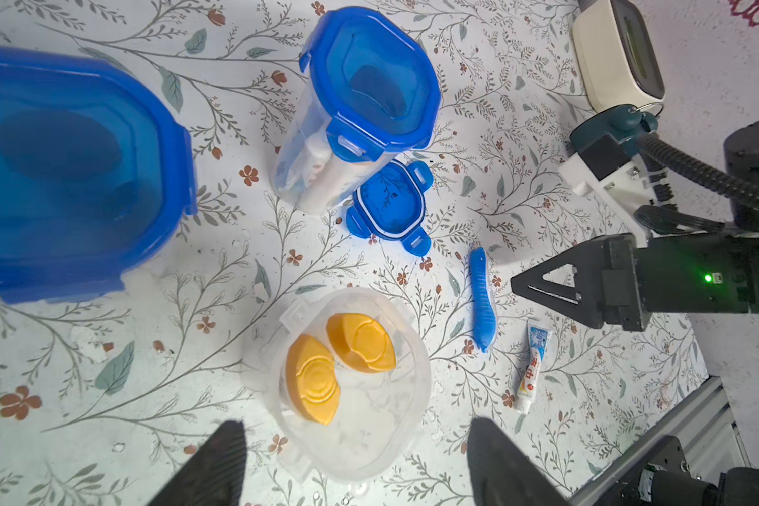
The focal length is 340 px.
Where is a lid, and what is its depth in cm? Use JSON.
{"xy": [370, 70], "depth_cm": 20.5}
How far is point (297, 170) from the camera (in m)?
0.26
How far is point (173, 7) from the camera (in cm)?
29.9
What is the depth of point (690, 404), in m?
0.53
